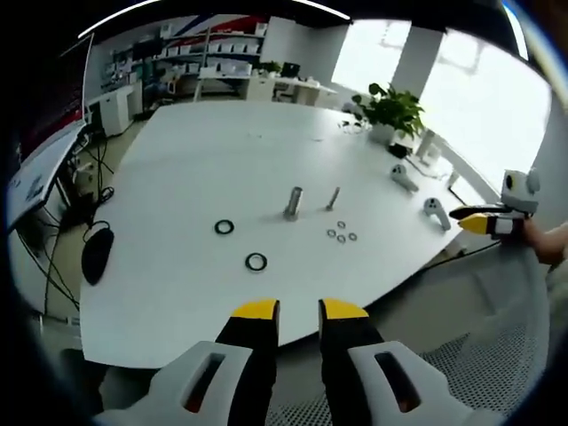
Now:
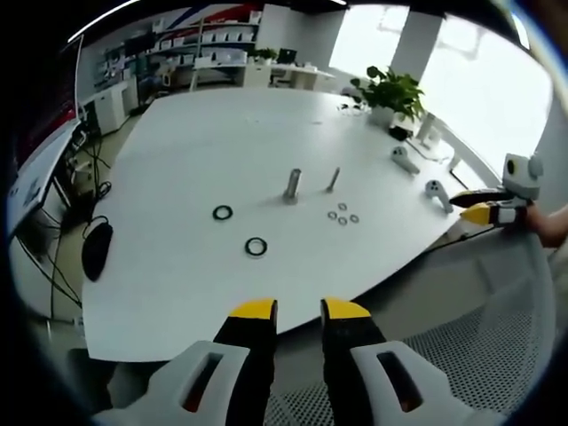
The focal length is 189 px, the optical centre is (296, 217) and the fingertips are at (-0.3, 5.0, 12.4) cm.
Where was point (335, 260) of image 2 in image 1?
[334, 277]
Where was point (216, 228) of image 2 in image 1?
[217, 242]
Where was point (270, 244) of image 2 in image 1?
[270, 260]
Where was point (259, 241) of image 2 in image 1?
[259, 256]
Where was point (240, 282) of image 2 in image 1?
[240, 296]
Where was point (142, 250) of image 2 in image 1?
[142, 259]
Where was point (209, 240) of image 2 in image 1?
[209, 253]
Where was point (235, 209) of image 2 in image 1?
[236, 223]
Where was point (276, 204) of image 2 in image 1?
[277, 220]
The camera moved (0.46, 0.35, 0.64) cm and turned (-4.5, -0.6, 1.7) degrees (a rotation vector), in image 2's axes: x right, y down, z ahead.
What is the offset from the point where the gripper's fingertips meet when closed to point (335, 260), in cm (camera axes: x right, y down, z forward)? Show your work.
Same point in image 1: (334, 277)
Lens distortion: small
Without the rotation = (334, 277) rotated by (4.5, 0.6, -1.7) degrees = (337, 260)
Shift in x = 337 - 335 = 2 px, too small to triangulate
Estimated depth: about 29.5 cm
Right of the camera: about 6.4 cm
Down from the camera: about 7.0 cm
Offset = (right, down, depth) - fingertips = (6.4, 7.0, 29.5) - (-0.3, 5.0, 12.4) = (6.7, 2.0, 17.1) cm
Between the fingers? no
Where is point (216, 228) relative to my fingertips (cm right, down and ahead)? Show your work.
Same point in image 1: (217, 242)
Lens distortion: small
Without the rotation = (217, 242) rotated by (4.5, 0.6, -1.7) degrees = (220, 229)
Shift in x = 220 - 216 = 4 px, too small to triangulate
Estimated depth: about 28.6 cm
Right of the camera: about -13.0 cm
Down from the camera: about 1.8 cm
Offset = (right, down, depth) - fingertips = (-13.0, 1.8, 28.6) - (-0.3, 5.0, 12.4) = (-12.7, -3.2, 16.2) cm
Between the fingers? no
